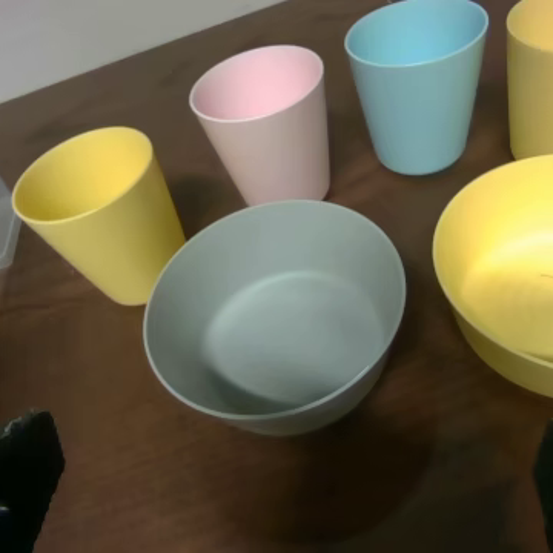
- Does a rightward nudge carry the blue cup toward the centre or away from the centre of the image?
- Away from the centre
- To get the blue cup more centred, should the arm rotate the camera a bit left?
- No
